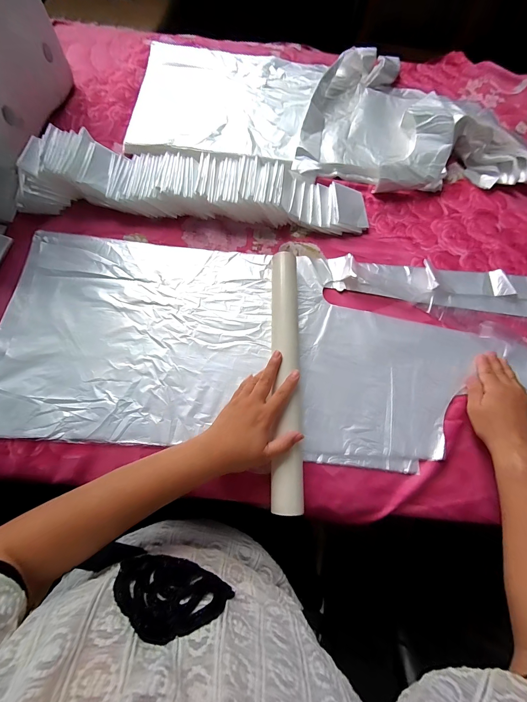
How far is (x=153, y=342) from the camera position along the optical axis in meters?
0.431

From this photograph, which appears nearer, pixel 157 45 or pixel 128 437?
pixel 128 437

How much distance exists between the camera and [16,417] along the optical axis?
381mm

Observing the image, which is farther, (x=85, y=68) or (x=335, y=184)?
(x=85, y=68)

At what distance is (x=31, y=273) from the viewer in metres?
0.451

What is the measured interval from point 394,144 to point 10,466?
802mm

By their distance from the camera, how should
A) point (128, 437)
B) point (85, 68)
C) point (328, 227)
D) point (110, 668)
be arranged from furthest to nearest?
point (85, 68)
point (328, 227)
point (128, 437)
point (110, 668)

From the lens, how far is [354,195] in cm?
51.9

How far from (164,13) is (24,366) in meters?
1.296

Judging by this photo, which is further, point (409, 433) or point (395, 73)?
point (395, 73)

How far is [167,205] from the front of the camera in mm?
487

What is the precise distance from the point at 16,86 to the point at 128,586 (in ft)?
2.269

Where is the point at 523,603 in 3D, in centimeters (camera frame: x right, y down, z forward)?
(24.4, 23.7, 27.8)

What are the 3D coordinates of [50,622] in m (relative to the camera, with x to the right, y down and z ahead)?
(-0.151, 0.192, 0.209)

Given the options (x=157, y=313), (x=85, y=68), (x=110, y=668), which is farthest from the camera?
(x=85, y=68)

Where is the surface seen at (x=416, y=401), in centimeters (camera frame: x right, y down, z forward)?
(21.8, 7.3, 42.0)

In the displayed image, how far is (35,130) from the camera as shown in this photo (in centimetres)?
50.3

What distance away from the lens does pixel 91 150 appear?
1.559 feet

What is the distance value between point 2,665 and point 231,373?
12.35 inches

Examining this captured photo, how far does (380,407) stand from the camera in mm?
413

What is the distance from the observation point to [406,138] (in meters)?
0.564

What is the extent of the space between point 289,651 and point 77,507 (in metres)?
0.219

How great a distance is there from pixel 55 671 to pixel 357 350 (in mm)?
421
